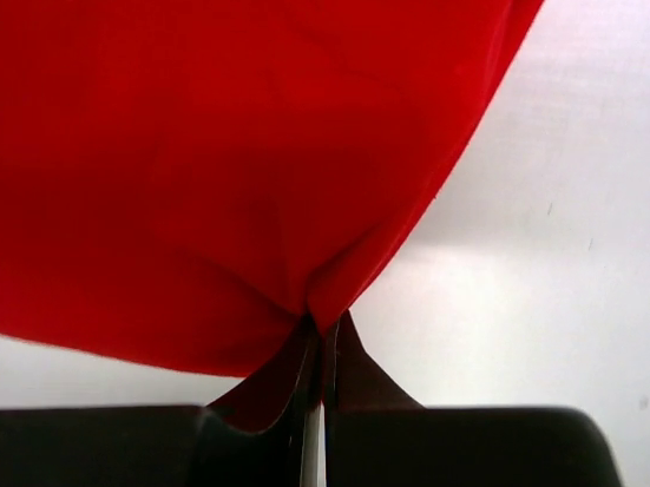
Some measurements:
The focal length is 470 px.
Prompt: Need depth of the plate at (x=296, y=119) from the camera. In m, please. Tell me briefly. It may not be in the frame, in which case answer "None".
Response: None

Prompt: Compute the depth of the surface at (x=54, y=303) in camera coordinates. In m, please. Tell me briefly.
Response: 0.169m from the camera.

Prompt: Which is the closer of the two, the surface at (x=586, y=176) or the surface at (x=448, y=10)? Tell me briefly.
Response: Looks like the surface at (x=448, y=10).

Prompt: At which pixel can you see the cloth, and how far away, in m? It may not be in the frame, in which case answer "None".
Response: (x=202, y=175), 0.155m

